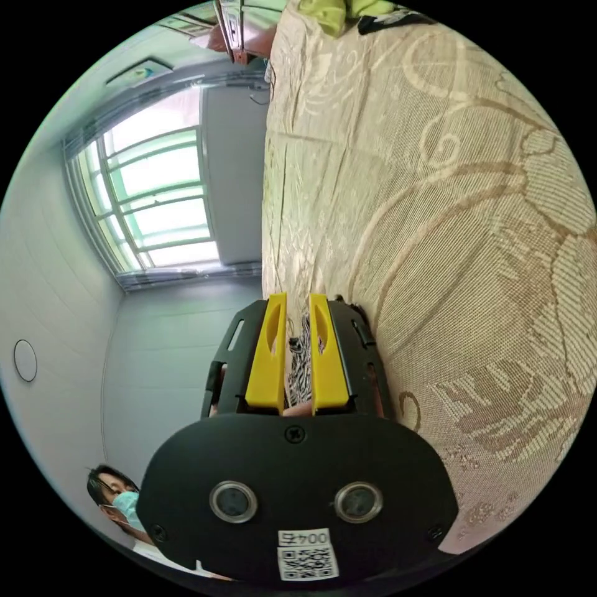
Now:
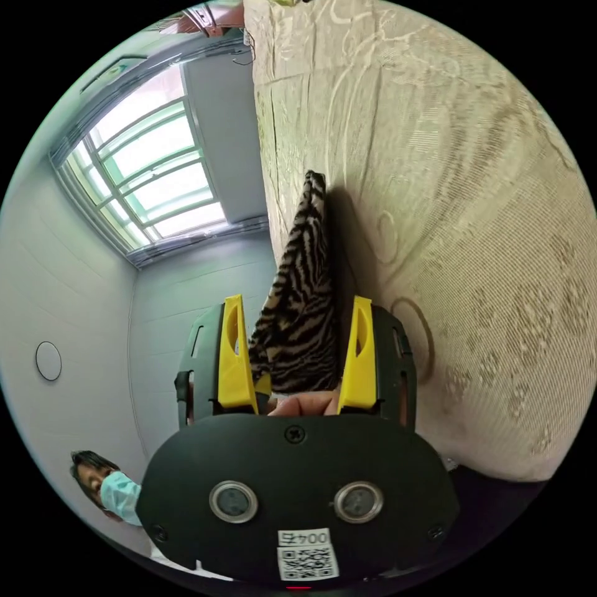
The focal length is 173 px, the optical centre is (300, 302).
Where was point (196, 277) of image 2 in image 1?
[182, 314]
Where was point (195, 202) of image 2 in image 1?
[191, 238]
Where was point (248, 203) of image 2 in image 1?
[243, 247]
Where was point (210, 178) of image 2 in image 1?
[210, 216]
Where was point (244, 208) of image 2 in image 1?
[238, 252]
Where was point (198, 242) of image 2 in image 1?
[189, 279]
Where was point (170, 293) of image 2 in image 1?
[153, 326]
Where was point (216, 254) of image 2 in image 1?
[206, 293]
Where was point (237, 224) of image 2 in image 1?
[230, 266]
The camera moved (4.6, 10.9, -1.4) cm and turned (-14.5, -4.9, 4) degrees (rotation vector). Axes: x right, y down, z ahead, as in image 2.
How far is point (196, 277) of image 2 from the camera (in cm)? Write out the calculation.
Match in image 1: (182, 314)
Lens distortion: too large to triangulate
Depth ~ 283.1 cm
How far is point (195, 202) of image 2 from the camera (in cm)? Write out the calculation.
Match in image 1: (191, 238)
Lens distortion: too large to triangulate
Depth ~ 236.5 cm
